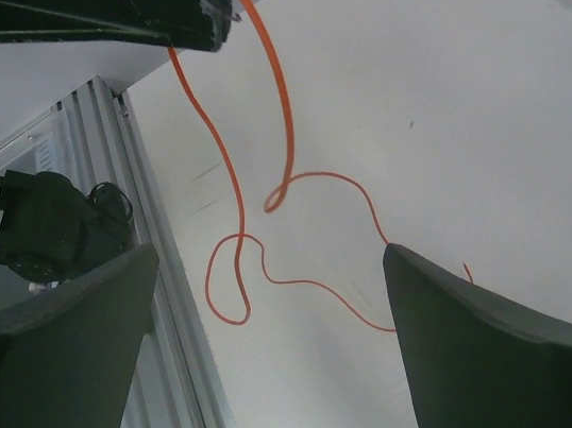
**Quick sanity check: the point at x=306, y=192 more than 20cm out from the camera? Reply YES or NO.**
YES.

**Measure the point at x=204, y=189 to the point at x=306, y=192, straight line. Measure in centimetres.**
12.0cm.

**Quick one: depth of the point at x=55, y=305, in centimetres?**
9.0cm.

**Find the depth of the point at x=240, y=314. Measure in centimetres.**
38.4cm.

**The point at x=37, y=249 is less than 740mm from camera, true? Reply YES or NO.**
YES.

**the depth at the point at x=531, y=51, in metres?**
0.396m.

